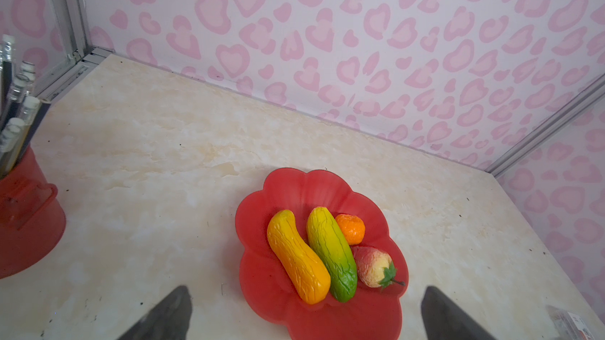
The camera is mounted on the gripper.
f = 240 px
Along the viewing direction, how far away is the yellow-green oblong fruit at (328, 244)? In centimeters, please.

33.6

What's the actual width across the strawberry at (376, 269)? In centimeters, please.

4.9

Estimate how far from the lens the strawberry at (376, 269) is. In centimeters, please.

32.4

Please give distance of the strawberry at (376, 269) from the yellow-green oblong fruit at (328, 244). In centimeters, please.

7.0

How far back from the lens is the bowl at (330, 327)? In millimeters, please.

291

